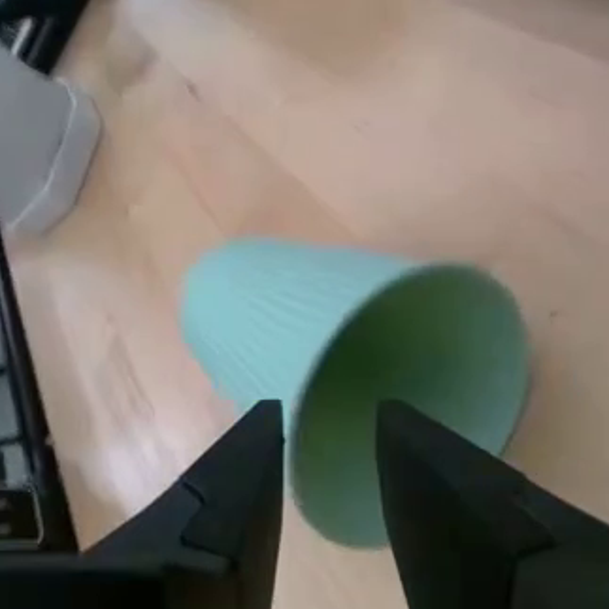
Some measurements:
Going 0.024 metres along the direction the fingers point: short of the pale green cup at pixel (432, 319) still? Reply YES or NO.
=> YES
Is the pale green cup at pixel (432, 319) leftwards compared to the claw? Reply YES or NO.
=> NO
